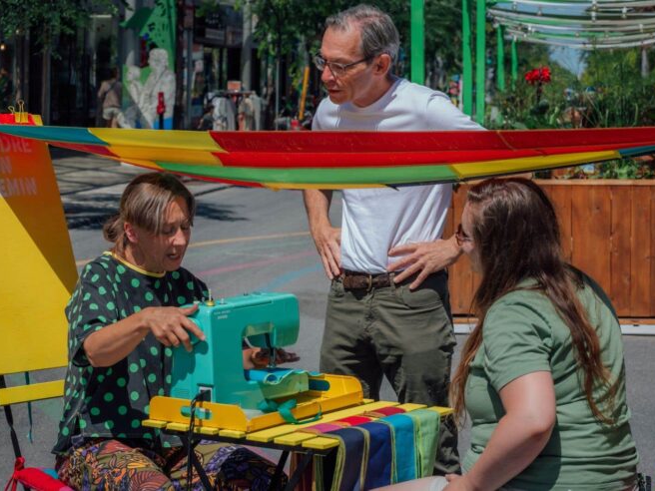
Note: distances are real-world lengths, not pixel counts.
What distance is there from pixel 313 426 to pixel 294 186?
2.37ft

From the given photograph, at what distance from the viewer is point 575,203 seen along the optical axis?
8.84 meters

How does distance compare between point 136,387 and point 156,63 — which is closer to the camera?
point 136,387

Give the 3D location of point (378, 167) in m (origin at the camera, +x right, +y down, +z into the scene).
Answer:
(0.15, -0.22, 3.31)

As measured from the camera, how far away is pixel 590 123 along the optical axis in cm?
1161

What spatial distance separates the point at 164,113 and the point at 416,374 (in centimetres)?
2082

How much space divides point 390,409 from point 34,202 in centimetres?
156

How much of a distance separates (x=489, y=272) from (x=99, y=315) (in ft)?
4.11

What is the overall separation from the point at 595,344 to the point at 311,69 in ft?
120

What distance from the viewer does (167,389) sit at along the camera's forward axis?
3.70 m

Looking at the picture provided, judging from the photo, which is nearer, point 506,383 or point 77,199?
point 506,383

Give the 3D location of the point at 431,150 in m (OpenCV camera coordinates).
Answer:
(0.29, -0.26, 3.21)

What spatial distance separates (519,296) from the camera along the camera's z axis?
2879mm

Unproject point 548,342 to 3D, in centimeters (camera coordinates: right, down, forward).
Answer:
(53, 23, 281)

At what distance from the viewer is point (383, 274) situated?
4050 mm

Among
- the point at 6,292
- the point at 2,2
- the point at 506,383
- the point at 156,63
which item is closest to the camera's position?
the point at 506,383

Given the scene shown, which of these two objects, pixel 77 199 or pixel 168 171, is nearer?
pixel 168 171

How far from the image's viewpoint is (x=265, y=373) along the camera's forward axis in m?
3.42

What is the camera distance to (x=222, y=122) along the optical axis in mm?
28024

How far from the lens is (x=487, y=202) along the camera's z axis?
295 cm

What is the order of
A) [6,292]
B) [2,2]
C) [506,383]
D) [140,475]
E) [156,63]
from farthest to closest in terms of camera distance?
[156,63]
[2,2]
[6,292]
[140,475]
[506,383]

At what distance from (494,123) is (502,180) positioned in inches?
376

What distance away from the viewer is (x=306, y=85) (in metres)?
32.3
